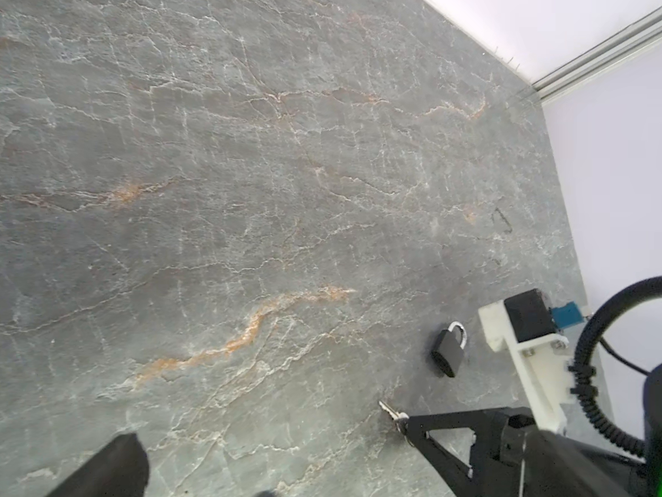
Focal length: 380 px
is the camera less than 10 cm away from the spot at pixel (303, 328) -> No.
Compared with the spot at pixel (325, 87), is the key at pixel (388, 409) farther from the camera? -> No.
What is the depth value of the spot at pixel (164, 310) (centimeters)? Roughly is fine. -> 23 cm.
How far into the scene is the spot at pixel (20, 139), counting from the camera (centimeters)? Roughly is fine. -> 21 cm.
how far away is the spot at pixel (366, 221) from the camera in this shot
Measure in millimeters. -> 359 mm.
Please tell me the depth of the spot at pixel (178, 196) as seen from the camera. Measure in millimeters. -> 254 mm.
